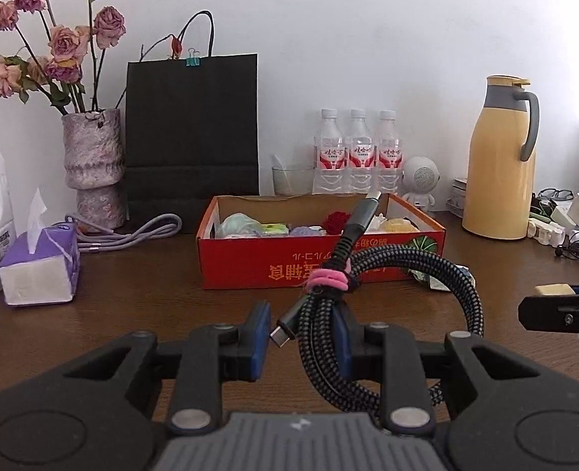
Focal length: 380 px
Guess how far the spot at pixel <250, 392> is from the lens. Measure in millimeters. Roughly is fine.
Roughly 298 millimeters.

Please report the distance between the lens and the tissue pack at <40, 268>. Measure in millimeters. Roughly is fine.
Roughly 391 millimeters.

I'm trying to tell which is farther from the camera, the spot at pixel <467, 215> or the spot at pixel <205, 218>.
The spot at pixel <467, 215>.

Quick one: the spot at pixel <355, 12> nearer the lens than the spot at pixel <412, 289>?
No.

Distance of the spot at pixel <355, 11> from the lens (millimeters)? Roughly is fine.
Roughly 687 millimeters.

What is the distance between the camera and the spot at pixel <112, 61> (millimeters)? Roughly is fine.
Roughly 676 millimeters.

